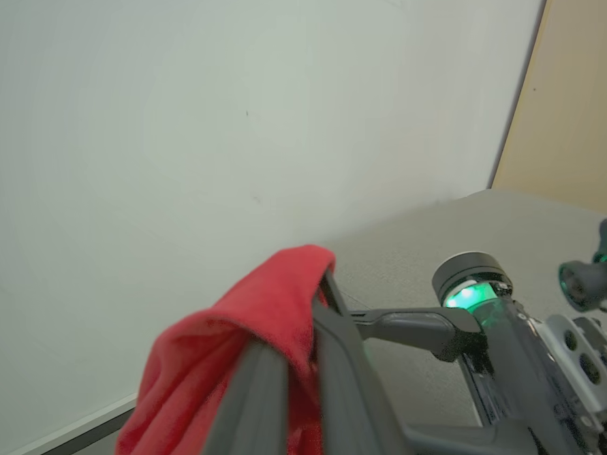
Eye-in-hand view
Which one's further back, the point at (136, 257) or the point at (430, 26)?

The point at (430, 26) is the farther one.

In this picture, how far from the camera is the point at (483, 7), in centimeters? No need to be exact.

Approximately 109 cm.

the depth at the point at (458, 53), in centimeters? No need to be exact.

107 cm from the camera.

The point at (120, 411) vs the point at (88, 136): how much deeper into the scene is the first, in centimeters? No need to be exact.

Something like 16 cm.

